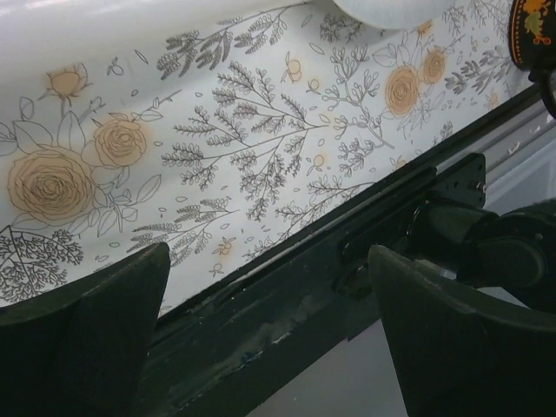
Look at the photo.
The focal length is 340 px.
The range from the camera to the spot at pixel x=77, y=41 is 6.5 inches.
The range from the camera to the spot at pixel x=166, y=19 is 7.1 inches.
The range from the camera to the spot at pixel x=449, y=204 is 12.1 inches.
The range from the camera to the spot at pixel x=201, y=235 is 9.0 inches.
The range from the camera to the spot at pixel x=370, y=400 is 15.8 inches.
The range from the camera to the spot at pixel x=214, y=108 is 8.2 inches.
